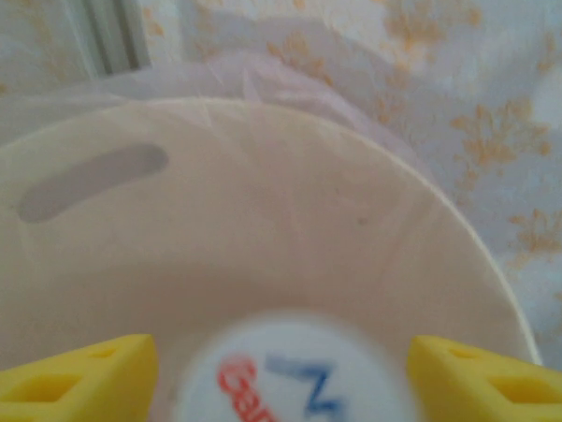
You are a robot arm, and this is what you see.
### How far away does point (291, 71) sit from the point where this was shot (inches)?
10.4

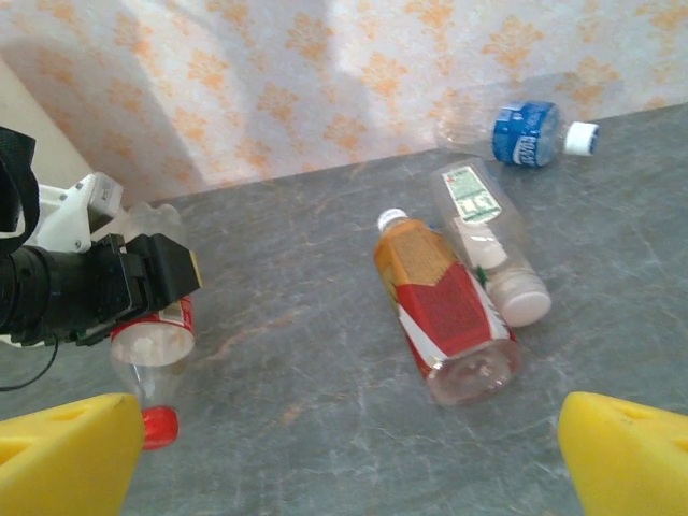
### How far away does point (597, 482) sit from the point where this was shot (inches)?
3.2

